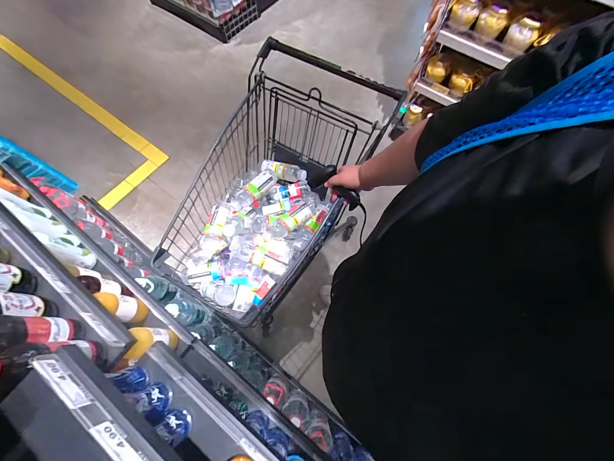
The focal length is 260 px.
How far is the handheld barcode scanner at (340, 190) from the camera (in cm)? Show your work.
Edge pixels: (318, 170), (351, 210)
Real size ≈ 14.9 cm
Apparent size = sqrt((351 - 318)^2 + (210 - 170)^2) = 52 px
Depth = focal length * real size / apparent size = 260 * 14.9 / 52 = 74.5 cm
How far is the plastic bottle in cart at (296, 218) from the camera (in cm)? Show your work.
Edge pixels: (270, 234), (317, 196)
Real size ≈ 21.5 cm
Apparent size = sqrt((317 - 270)^2 + (234 - 196)^2) = 60 px
Depth = focal length * real size / apparent size = 260 * 21.5 / 60 = 93.2 cm
